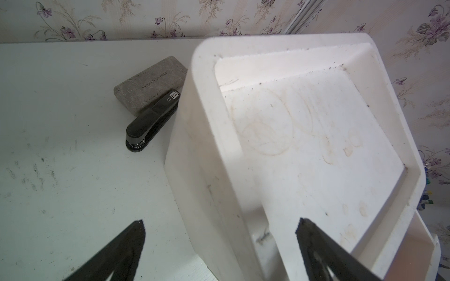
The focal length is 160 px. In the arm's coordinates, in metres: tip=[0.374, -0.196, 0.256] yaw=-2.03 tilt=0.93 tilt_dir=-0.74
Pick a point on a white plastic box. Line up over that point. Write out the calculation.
White plastic box: at (293, 142)
Going straight down, the gripper lands at: (178, 216)
Offset right in the image ≈ 0.068 m
Offset up in the image ≈ 0.061 m
Image right, in the arm's axes = (cos(yaw), sin(yaw)) = (cos(-2.03), sin(-2.03)) = (-0.443, -0.896)
Image up, in the arm's axes = (-sin(yaw), cos(yaw)) = (0.896, -0.443)
Move = offset right * image right + offset up * image up = 0.068 * (-0.443, -0.896) + 0.061 * (0.896, -0.443) = (0.025, -0.088) m
Target = tip + move = (0.374, -0.196) + (0.025, -0.088) = (0.399, -0.284) m
Distance to move = sqrt(0.025^2 + (-0.088)^2) = 0.091 m
Already lined up (within 0.02 m)? 0.091 >= 0.02, so no
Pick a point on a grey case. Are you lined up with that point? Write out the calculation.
Grey case: at (141, 90)
Going straight down, the gripper lands at: (178, 216)
Offset right in the image ≈ -0.104 m
Offset up in the image ≈ 0.225 m
Image right, in the arm's axes = (cos(yaw), sin(yaw)) = (cos(-2.03), sin(-2.03)) = (-0.443, -0.896)
Image up, in the arm's axes = (-sin(yaw), cos(yaw)) = (0.896, -0.443)
Move = offset right * image right + offset up * image up = -0.104 * (-0.443, -0.896) + 0.225 * (0.896, -0.443) = (0.248, -0.006) m
Target = tip + move = (0.374, -0.196) + (0.248, -0.006) = (0.622, -0.202) m
Distance to move = sqrt(0.248^2 + (-0.006)^2) = 0.248 m
Lined up (within 0.02 m)? 0.248 >= 0.02, so no
